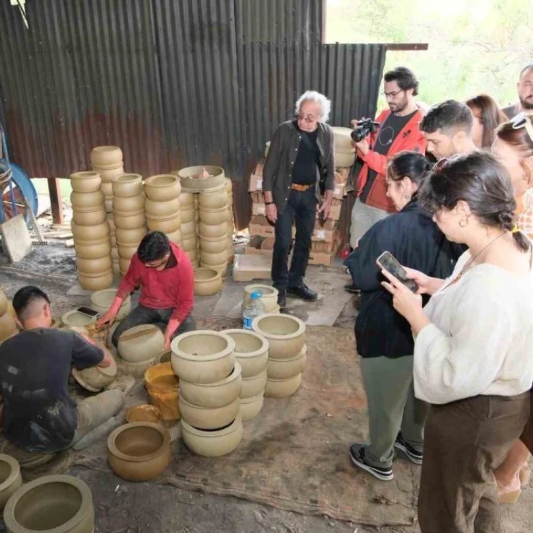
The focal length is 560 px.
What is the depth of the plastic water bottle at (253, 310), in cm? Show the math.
Endpoints: (260, 291), (243, 328)
Physical size ~ 37.8 cm
Size in the image = sqrt((260 - 243)**2 + (328 - 291)**2) = 41 px
Distance from the camera = focal length * physical size / size in the image = 560 * 37.8 / 41 = 516.3 cm
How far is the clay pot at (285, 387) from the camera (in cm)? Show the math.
Endpoints: (265, 389), (300, 384)
Physical size ~ 28.1 cm
Size in the image = sqrt((300 - 265)**2 + (389 - 384)**2) = 35 px
Distance from the camera = focal length * physical size / size in the image = 560 * 28.1 / 35 = 449.6 cm
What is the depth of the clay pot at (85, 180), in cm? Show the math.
Endpoints: (70, 181), (101, 181)
Physical size ~ 33.8 cm
Size in the image = 101 - 70 = 31 px
Distance from the camera = focal length * physical size / size in the image = 560 * 33.8 / 31 = 610.6 cm
